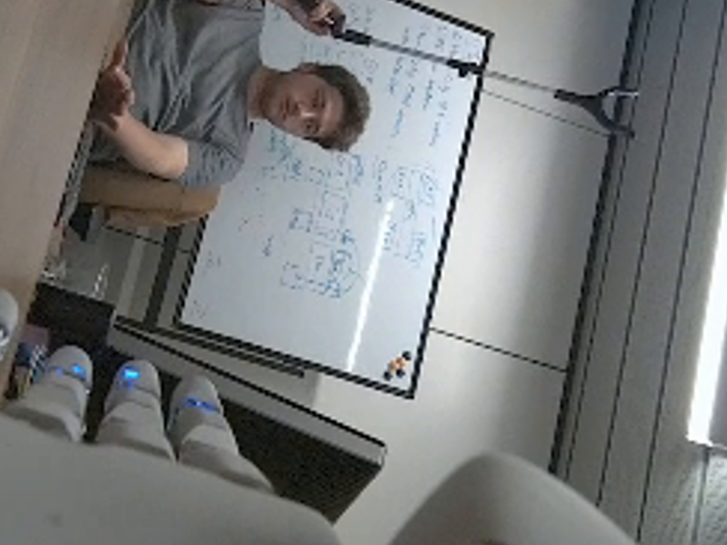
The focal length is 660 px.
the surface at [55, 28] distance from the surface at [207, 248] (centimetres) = 160.1
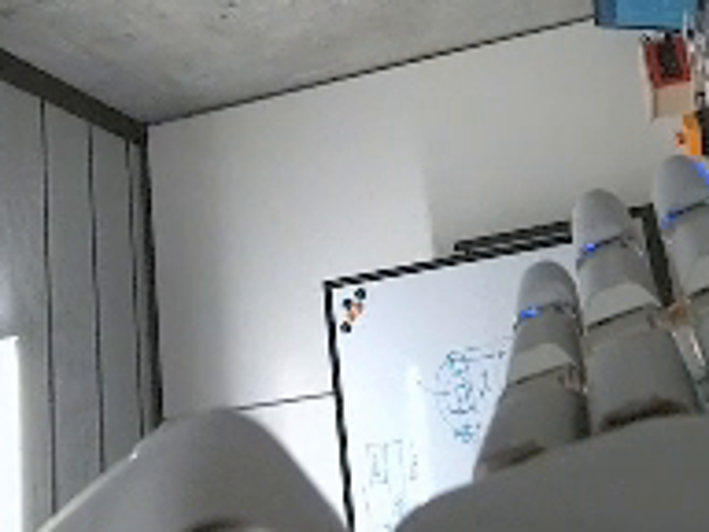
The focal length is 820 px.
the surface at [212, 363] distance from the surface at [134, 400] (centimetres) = 23.6
